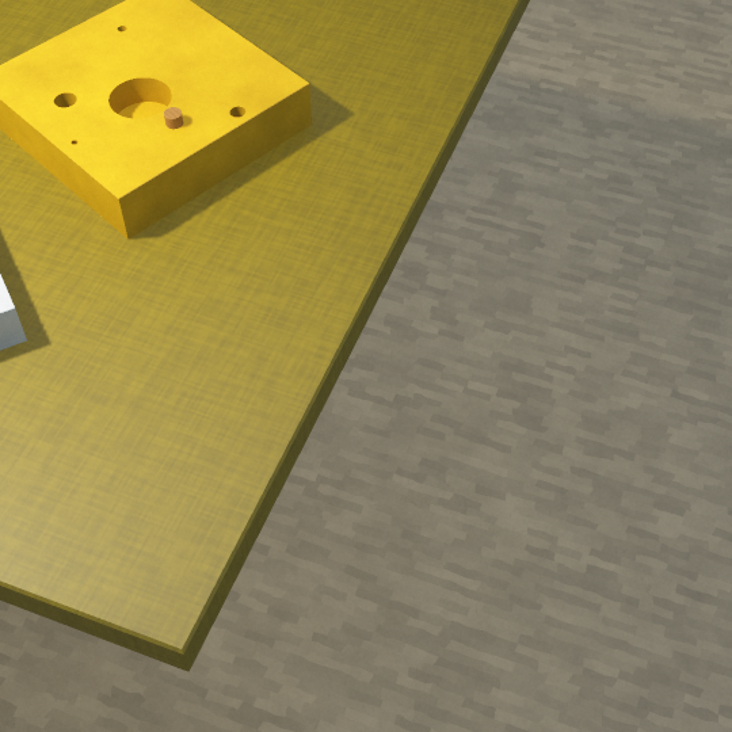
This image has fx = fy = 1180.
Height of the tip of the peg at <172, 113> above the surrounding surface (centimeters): 1
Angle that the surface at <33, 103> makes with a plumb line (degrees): 90
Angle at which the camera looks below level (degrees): 53
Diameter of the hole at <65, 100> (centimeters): 2
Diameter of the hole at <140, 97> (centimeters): 5
